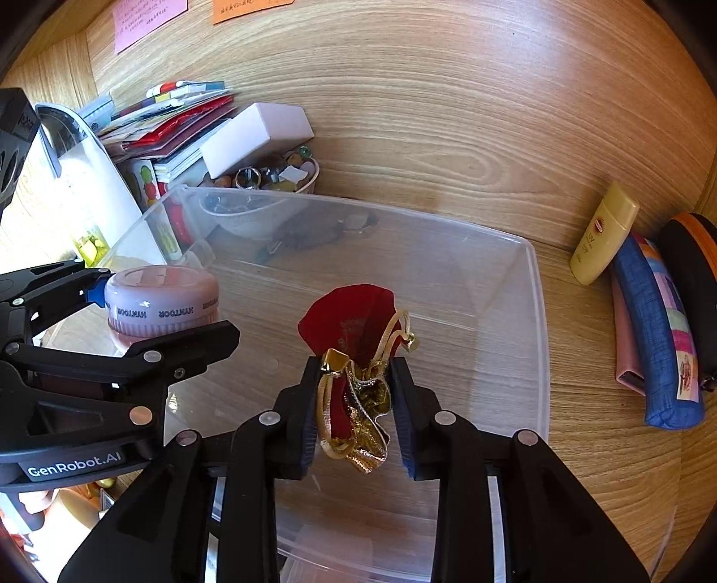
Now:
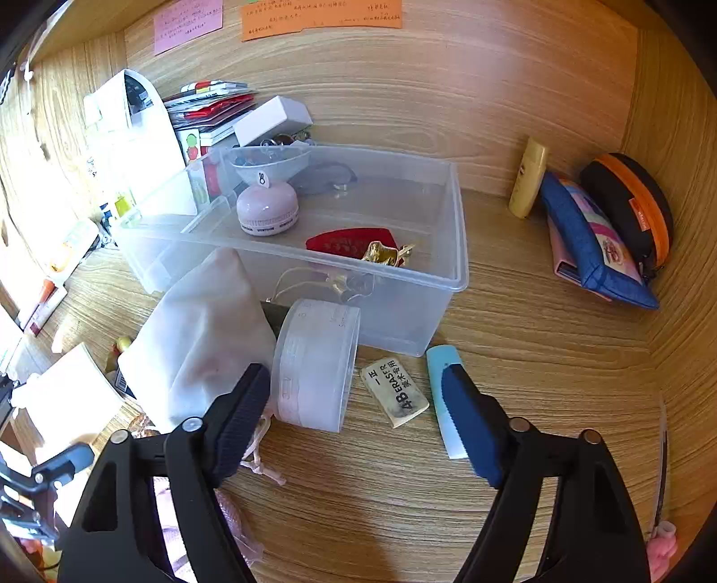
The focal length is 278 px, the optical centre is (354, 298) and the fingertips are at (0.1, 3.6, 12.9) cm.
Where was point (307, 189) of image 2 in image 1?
[305, 235]
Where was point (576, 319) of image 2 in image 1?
[626, 445]
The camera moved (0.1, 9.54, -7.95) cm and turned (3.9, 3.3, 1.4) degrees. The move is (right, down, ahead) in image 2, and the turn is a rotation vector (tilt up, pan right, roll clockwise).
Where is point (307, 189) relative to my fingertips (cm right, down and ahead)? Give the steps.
In image 1: (305, 235)
Lens distortion: too large to triangulate
Depth by eye ≈ 27.6 cm
Right of the camera ≈ -5.0 cm
Down from the camera ≈ -11.6 cm
From the fingertips = (right, down, depth) - fingertips = (-5.0, -11.6, 27.6) - (0.1, 3.6, 12.9) = (-5.1, -15.2, 14.7) cm
Between the fingers? no
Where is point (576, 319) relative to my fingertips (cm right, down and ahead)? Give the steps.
In image 1: (626, 445)
Lens distortion: too large to triangulate
Depth by eye ≈ 19.1 cm
Right of the camera ≈ 20.2 cm
Down from the camera ≈ 1.9 cm
From the fingertips = (right, down, depth) - fingertips = (20.2, 1.9, 19.1) - (0.1, 3.6, 12.9) = (20.1, -1.7, 6.2) cm
Between the fingers? no
